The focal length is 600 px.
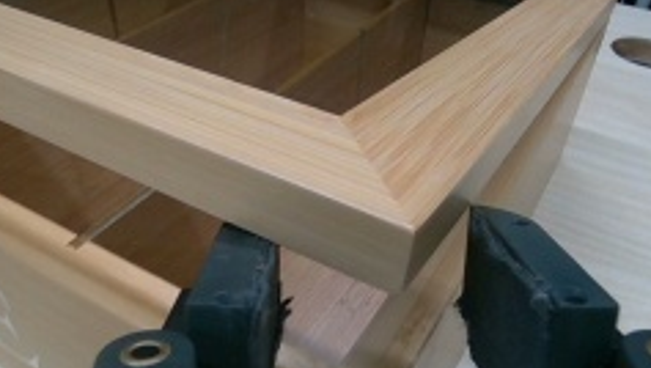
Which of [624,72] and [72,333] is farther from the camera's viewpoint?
[624,72]

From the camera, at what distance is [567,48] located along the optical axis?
6.79 inches

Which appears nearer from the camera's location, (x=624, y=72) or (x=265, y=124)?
(x=265, y=124)

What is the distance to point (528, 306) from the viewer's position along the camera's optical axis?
2.96 inches

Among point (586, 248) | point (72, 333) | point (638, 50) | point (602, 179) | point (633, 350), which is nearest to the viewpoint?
point (633, 350)

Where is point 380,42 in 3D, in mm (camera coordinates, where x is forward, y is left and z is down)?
(256, -23, -60)

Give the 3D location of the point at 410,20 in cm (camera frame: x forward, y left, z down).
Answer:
(27.7, -3.9, -7.4)

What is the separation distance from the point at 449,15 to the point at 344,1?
58 mm

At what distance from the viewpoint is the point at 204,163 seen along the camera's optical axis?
3.50 inches

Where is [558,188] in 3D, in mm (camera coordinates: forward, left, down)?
(286, -112, 2)

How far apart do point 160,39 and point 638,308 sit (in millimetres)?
215

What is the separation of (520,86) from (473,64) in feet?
0.056

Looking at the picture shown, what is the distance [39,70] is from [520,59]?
0.116 metres

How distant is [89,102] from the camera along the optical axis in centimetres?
9.6

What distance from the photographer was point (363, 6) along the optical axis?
0.308 meters

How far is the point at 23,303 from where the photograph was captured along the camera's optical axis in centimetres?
14.7

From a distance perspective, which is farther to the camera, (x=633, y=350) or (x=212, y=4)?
(x=212, y=4)

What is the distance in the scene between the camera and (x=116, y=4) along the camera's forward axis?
29.7 centimetres

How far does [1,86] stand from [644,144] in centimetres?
31.4

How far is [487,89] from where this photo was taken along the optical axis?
0.420 feet

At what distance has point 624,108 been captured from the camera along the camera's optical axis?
1.151ft

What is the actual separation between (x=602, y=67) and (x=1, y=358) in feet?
1.232

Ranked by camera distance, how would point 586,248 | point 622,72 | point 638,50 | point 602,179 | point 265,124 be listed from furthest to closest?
point 638,50 → point 622,72 → point 602,179 → point 586,248 → point 265,124
